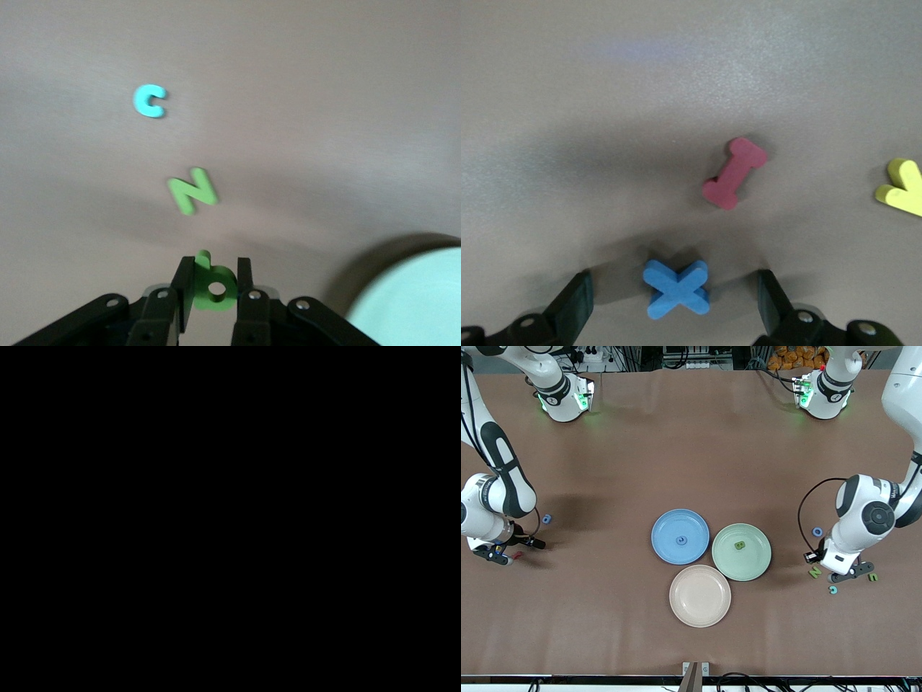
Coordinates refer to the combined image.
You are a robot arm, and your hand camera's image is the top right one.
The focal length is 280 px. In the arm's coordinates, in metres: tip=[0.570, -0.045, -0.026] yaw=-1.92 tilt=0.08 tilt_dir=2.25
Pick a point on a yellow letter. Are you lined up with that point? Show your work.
Yellow letter: pixel (902, 189)
Going straight down, the gripper lands at: (674, 276)
Gap right in the image: about 0.108 m
Gap up in the image: about 0.057 m
Image right, in the arm's axes = (cos(yaw), sin(yaw)) = (cos(-1.92), sin(-1.92)) = (-0.342, -0.940)
Image up, in the arm's axes = (-sin(yaw), cos(yaw)) = (0.940, -0.342)
Move = gap right * image right + gap up * image up = 0.108 * (-0.342, -0.940) + 0.057 * (0.940, -0.342) = (0.017, -0.121) m
Goal = tip + move = (0.570, -0.045) + (0.017, -0.121) = (0.587, -0.166) m
Length of the move = sqrt(0.017^2 + (-0.121)^2) = 0.122 m
Lined up (within 0.02 m)? 0.122 >= 0.02, so no
